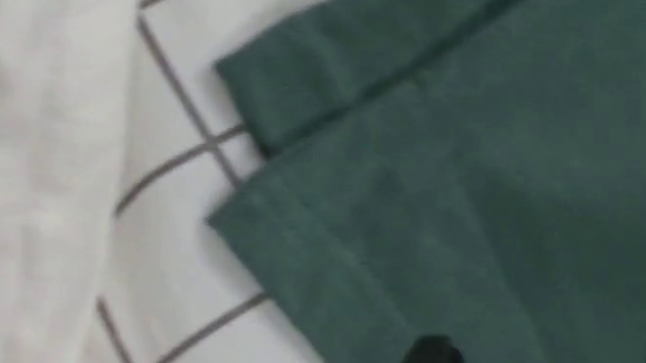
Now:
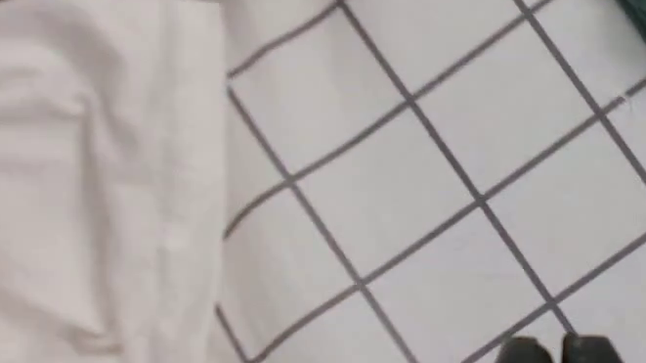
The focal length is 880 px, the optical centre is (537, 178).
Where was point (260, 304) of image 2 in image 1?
[160, 311]
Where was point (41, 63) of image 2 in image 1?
out of view
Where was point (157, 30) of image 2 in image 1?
out of view
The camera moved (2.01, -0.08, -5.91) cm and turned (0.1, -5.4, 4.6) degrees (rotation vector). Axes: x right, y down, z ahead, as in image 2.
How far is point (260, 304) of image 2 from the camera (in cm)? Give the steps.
In image 1: (160, 311)
Lens distortion: small
With the camera's turn undone = (160, 311) rotated by (-0.1, 5.4, -4.6) degrees = (266, 334)
Shift in y = 334 − 304 = 30 px
Pixels from centre = 334 − 178 = 156 px
Depth = (focal length × move down − pixels from centre × move ahead) ÷ shift = (880 × (-0.08) − 156 × (-5.91)) ÷ 30 = (-70.4 − (-921.96)) ÷ 30 = 851.56 ÷ 30 = 28.4 cm
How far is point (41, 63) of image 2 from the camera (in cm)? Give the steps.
In image 1: out of view, so can't triangulate
Depth ≈ 25.9 cm
